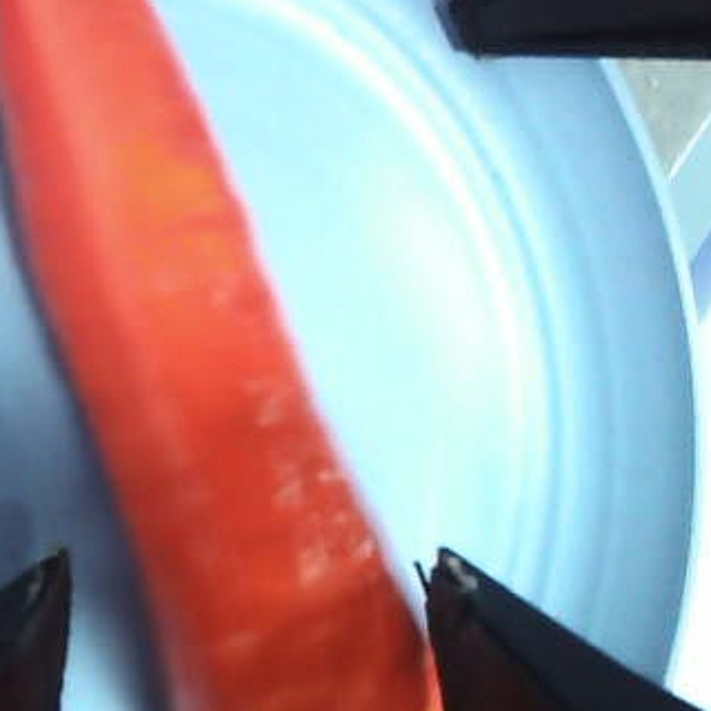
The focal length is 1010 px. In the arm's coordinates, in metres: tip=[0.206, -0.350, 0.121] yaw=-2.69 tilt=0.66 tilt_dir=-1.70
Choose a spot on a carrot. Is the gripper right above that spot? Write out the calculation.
Carrot: pixel (296, 667)
Spot straight below the gripper: (229, 619)
Error right in the picture ≈ 0.009 m
Error up in the picture ≈ -0.007 m
Picture right, in the arm's axes = (cos(yaw), sin(yaw)) = (cos(-2.69), sin(-2.69)) = (-0.900, -0.436)
Picture up, in the arm's axes = (-sin(yaw), cos(yaw)) = (0.436, -0.900)
Move = error right × picture right + error up × picture up = 0.009 × (-0.900, -0.436) + (-0.007) × (0.436, -0.900) = (-0.011, 0.002) m
Target = tip + move = (0.206, -0.350) + (-0.011, 0.002) = (0.195, -0.348) m
Distance to move = √((-0.011)² + 0.002²) = 0.011 m
Lined up (within 0.02 m)? 0.011 < 0.02, so yes
